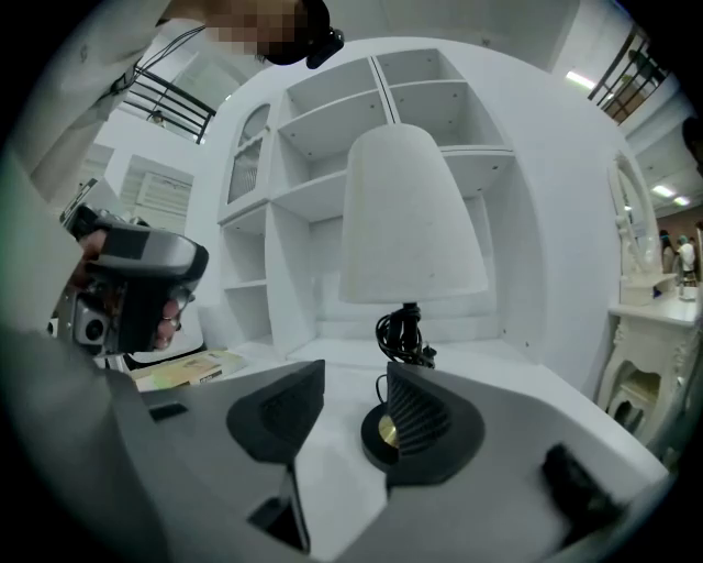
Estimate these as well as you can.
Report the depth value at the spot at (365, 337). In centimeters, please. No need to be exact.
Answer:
62 cm
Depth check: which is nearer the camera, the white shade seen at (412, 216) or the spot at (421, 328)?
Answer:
the white shade seen at (412, 216)
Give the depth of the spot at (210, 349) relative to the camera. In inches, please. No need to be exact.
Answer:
37 in
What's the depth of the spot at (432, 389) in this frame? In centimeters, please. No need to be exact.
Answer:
6 cm
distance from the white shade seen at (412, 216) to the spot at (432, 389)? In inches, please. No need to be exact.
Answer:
4 in
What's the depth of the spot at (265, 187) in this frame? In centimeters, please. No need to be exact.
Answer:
47 cm
